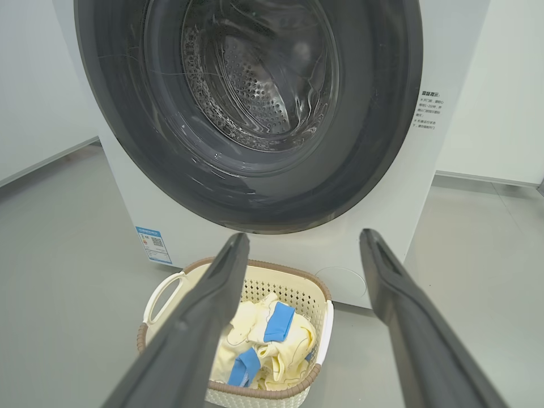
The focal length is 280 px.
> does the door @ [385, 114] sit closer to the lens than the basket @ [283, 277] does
yes
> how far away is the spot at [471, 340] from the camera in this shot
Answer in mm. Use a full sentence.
From where the picture was taken, the spot at [471, 340] is about 534 mm away.
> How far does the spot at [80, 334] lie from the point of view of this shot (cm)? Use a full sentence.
The spot at [80, 334] sits 61.4 cm from the camera.
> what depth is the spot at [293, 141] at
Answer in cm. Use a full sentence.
The spot at [293, 141] sits 47.4 cm from the camera.
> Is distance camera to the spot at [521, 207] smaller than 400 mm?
no
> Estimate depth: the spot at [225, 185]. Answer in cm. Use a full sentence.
The spot at [225, 185] appears at a camera distance of 49.2 cm.
